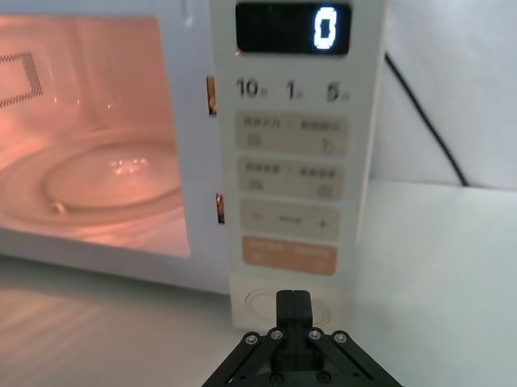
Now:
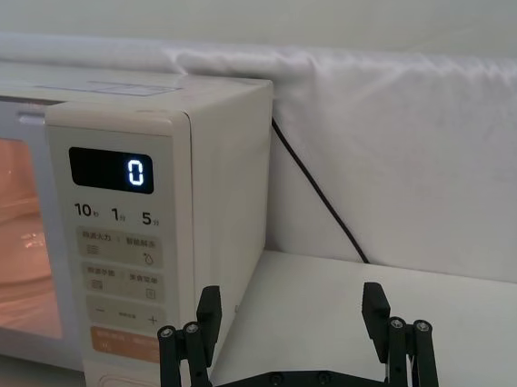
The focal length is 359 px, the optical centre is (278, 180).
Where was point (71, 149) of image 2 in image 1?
[239, 6]
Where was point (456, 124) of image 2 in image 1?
out of view
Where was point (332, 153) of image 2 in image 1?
[438, 60]
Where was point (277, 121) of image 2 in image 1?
hidden
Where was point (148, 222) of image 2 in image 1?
[334, 97]
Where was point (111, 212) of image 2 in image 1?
[285, 87]
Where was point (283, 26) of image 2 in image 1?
out of view
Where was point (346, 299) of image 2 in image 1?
[457, 220]
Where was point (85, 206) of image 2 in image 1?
[251, 83]
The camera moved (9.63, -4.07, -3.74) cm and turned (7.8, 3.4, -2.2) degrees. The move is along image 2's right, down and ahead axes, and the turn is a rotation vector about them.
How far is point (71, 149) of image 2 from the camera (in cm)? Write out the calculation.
In image 1: (239, 6)
Lens distortion: small
Corrected for the turn = (239, 6) rotated by (-7.8, -3.4, 2.2) degrees = (225, 60)
Shift in x = 225 − 71 = 154 px
Pixels from centre = 225 − 278 = -53 px
Depth = (focal length × move right − pixels from centre × move ahead) / shift = (359 × 9.63 − (-53) × (-3.74)) / 154 = (3457.17 − 198.22) / 154 = 3258.95 / 154 = 21.2 cm
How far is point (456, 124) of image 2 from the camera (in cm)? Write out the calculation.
In image 1: out of view, so can't triangulate
Depth ≈ 44.5 cm
